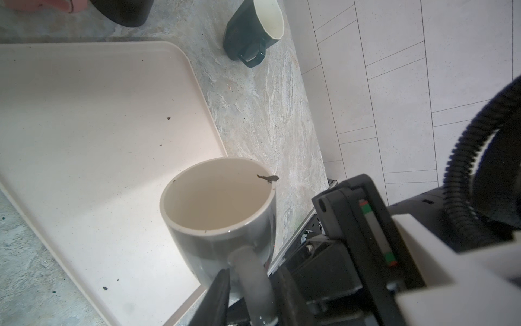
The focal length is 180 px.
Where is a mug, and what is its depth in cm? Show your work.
Location: (256, 24)
Opposite edges: (233, 14), (273, 43)
Apparent span = √((273 − 233)² + (43 − 14)²) = 49 px
Actual span ≈ 8.8 cm
Depth = focal length × actual span ÷ apparent span = 180 × 8.8 ÷ 49 = 32.3 cm
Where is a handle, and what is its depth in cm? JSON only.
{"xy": [243, 259], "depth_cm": 9.3}
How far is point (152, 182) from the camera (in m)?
0.28
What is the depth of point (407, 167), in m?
0.59
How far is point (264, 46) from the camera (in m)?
0.34
